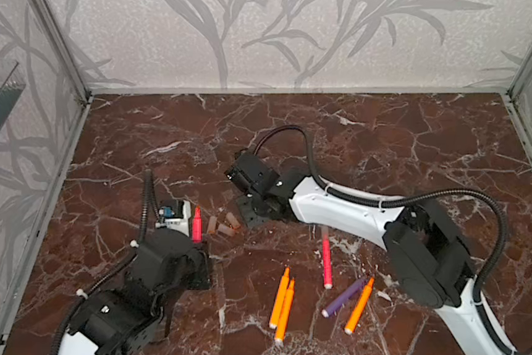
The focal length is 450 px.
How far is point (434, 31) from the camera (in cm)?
114.1
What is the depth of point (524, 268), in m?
0.928
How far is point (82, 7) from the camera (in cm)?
107.2
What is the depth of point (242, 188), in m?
0.793
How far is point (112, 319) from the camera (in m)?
0.551
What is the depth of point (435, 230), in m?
0.613
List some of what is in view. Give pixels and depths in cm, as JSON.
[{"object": "orange pen", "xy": [354, 317], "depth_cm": 85.1}]
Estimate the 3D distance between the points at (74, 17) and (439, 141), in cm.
94.5
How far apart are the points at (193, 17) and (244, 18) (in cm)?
12.4
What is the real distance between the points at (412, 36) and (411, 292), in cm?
73.8
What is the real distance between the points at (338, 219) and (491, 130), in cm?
69.5
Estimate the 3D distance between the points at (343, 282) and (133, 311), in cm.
46.7
